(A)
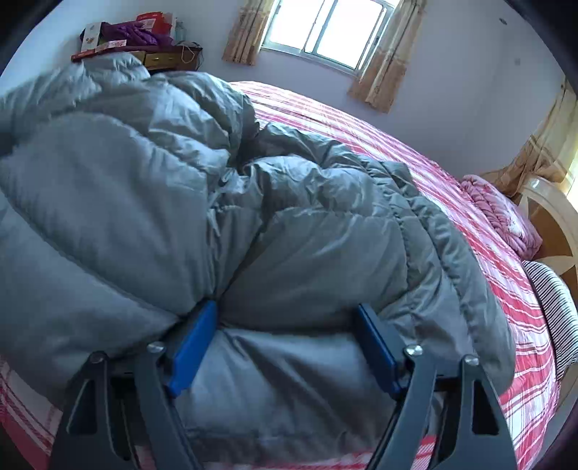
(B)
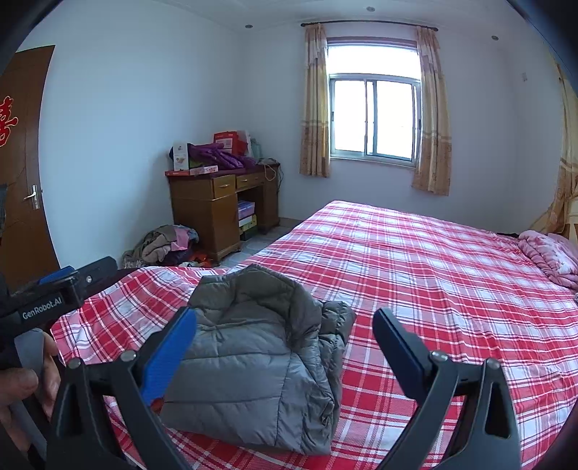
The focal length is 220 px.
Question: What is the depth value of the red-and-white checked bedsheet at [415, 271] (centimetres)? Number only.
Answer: 65.7

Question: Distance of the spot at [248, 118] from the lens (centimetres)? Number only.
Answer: 247.5

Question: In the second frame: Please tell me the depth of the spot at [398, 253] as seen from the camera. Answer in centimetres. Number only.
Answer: 78.3

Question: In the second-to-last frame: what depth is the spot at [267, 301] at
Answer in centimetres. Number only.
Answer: 10.6

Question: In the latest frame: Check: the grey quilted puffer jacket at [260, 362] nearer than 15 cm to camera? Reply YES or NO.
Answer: NO.

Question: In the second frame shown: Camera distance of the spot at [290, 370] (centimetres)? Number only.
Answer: 26.1

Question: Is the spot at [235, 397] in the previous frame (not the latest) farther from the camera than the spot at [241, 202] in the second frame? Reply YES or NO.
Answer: NO.

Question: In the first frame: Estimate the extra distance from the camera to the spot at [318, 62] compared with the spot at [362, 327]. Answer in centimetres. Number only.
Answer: 141.2

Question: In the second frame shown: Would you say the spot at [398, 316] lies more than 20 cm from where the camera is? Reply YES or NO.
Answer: YES.

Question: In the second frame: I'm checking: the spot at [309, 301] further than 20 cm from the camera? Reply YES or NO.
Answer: YES.

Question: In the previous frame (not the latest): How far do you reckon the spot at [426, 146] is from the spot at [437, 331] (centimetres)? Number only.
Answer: 239.5

